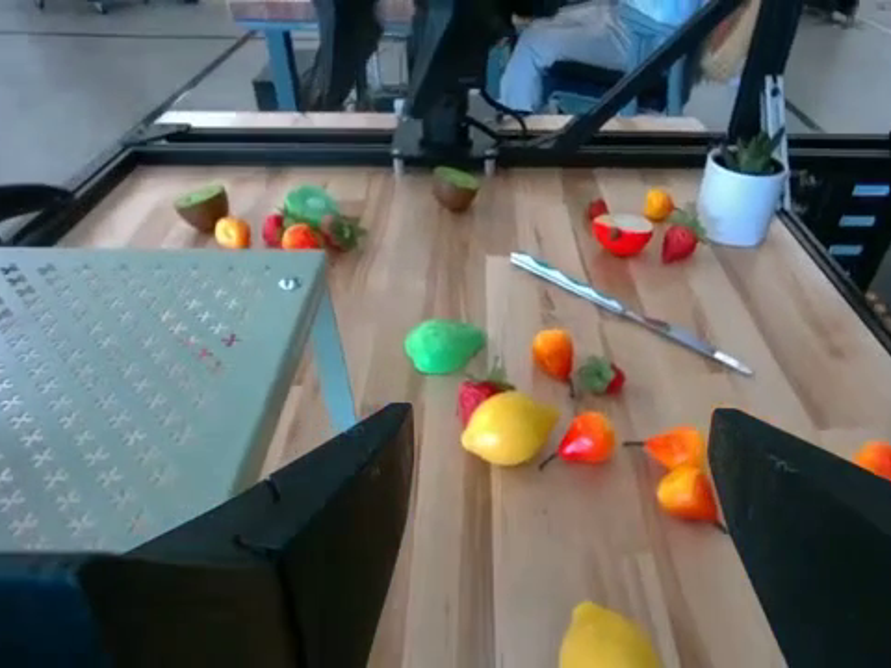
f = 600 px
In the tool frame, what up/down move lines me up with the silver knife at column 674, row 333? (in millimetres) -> Down: 103 millimetres
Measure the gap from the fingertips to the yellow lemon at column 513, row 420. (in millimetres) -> 249 millimetres
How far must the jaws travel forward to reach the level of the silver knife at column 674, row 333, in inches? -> 13.9 inches
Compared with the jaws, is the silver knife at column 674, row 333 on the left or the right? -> Right
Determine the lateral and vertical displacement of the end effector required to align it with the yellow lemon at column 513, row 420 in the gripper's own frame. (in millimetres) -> Left: 7 millimetres, down: 112 millimetres
